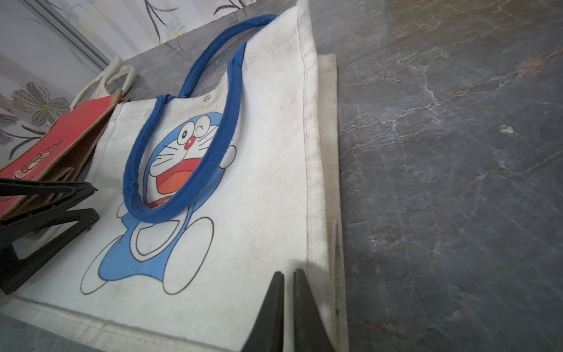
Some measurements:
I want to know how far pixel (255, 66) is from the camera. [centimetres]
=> 19.3 cm
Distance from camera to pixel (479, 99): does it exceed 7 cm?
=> yes
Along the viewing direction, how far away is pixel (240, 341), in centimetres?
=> 11.0 cm
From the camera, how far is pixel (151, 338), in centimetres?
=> 12.3 cm
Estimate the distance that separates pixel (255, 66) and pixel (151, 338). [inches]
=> 8.3 in
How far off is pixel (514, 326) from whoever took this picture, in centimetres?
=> 8.4 cm
